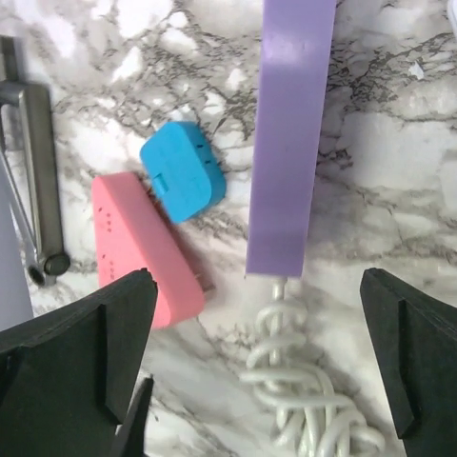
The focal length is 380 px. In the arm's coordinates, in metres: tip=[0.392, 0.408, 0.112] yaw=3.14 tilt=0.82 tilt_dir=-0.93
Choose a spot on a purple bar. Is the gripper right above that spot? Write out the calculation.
Purple bar: pixel (299, 26)
Going straight down, the gripper lands at: (347, 230)
Gap right in the picture ~ -0.003 m
Gap up in the picture ~ 0.102 m
Picture right, in the arm's axes = (cos(yaw), sin(yaw)) = (cos(3.14), sin(3.14)) = (-1.000, 0.002)
Picture up, in the arm's axes = (-sin(yaw), cos(yaw)) = (-0.002, -1.000)
Move = gap right * picture right + gap up * picture up = -0.003 * (-1.000, 0.002) + 0.102 * (-0.002, -1.000) = (0.003, -0.102) m
New position = tip + move = (0.392, 0.408) + (0.003, -0.102) = (0.395, 0.306) m
Length of the move = sqrt(0.003**2 + (-0.102)**2) = 0.102 m
Lined up (within 0.02 m)? 0.102 >= 0.02, so no
